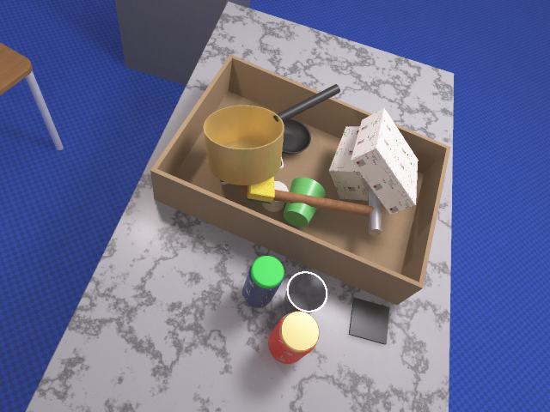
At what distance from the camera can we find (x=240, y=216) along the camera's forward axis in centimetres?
88.7

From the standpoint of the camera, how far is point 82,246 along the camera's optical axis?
5.284ft

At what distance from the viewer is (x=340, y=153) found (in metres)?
1.01

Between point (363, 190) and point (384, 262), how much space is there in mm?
175

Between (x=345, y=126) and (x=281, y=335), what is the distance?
23.43 inches

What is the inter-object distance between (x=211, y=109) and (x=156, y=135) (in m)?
0.92

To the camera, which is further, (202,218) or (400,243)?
(400,243)

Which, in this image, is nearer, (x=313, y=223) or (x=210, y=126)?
(x=210, y=126)

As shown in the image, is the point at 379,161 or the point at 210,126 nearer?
the point at 379,161

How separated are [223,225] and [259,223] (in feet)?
0.35

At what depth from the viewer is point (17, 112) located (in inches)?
72.71

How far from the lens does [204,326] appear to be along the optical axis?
2.800 ft

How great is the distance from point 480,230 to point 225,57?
1.45 metres

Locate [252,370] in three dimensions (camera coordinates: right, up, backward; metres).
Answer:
(-0.045, -0.322, -0.829)

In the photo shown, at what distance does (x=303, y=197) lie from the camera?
94.3 cm

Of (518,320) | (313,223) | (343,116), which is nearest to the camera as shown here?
(313,223)

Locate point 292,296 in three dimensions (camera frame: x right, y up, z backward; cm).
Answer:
(3.8, -19.5, -91.3)

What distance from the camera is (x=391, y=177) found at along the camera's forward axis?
0.88m

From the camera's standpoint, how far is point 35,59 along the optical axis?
2004 millimetres

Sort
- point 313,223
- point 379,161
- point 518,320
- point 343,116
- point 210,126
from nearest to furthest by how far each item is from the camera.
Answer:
point 379,161 → point 210,126 → point 313,223 → point 343,116 → point 518,320

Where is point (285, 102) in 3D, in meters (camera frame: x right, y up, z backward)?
(0.028, 0.275, -1.125)

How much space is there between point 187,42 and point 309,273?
1401 millimetres

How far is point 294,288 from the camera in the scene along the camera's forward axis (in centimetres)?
90.0
